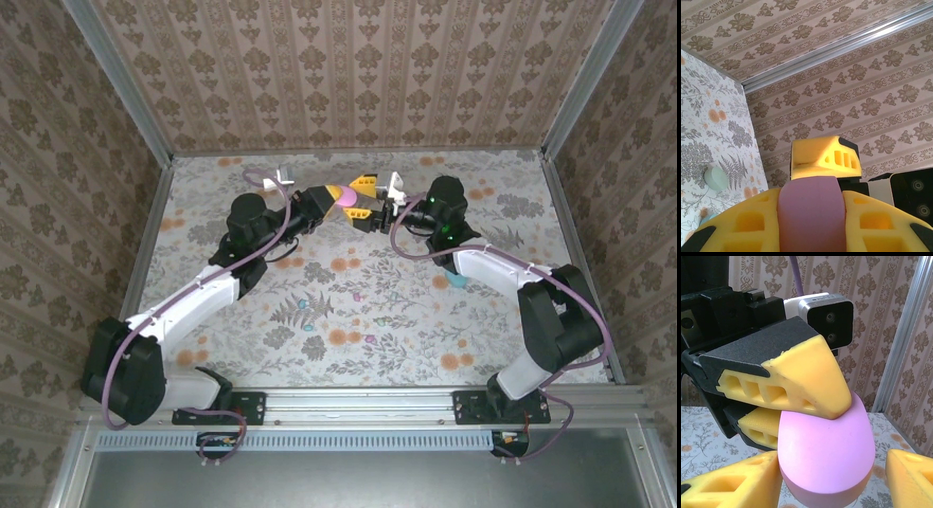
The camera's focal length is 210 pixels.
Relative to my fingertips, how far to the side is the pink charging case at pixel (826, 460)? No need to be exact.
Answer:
Left by 4 millimeters.
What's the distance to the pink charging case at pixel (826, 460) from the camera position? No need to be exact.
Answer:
About 76 millimeters.
